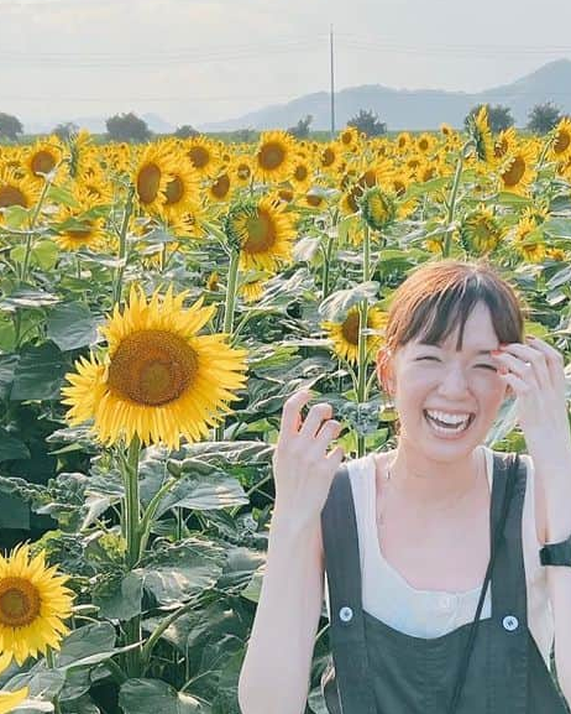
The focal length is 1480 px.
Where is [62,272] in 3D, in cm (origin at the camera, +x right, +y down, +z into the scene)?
(-93, -35, 620)

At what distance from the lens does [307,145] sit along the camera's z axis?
29.7 ft

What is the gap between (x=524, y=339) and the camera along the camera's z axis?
247cm

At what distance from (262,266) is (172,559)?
208 centimetres

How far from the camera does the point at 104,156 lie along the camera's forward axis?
35.3 feet

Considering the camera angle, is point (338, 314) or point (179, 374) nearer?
point (179, 374)

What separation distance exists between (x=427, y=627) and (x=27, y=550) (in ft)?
3.66

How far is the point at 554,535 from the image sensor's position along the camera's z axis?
7.46 ft

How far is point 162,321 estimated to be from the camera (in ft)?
10.4

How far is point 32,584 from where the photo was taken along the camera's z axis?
9.06 feet

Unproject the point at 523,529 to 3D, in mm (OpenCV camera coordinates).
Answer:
(386, 278, 2382)

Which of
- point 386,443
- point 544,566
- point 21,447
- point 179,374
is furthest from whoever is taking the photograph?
point 21,447

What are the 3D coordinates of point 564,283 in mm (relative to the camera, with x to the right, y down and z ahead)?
(1020, -265, 5435)

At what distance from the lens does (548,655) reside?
2427 mm

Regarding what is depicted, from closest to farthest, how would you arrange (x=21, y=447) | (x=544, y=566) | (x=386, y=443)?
(x=544, y=566) → (x=386, y=443) → (x=21, y=447)

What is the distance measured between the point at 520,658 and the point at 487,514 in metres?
0.25

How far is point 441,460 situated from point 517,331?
0.25 m

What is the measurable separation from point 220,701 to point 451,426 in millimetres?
907

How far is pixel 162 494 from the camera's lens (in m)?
3.25

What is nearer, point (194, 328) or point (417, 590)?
point (417, 590)

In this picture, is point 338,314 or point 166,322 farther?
point 338,314

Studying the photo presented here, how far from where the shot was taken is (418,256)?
5.92m

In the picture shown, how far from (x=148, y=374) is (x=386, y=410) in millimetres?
550
